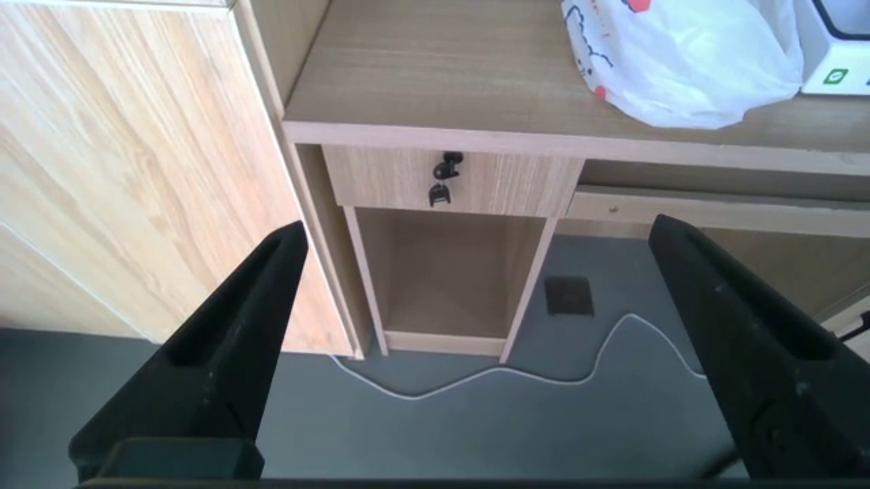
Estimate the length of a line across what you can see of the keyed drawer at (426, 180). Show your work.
True size ≈ 27.2 cm
Opposite edges: (330, 175), (573, 188)
Size in pixels = √((573 - 330)² + (188 - 175)²) = 243 px
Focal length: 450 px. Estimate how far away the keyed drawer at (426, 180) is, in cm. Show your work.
Depth = focal length · true size / size in pixels = 450 · 27.2 / 243 = 50.4 cm
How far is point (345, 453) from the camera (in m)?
0.894
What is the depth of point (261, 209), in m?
0.537
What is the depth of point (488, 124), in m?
0.431
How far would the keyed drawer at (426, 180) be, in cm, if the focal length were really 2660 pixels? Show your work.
Depth = focal length · true size / size in pixels = 2660 · 27.2 / 243 = 297.7 cm
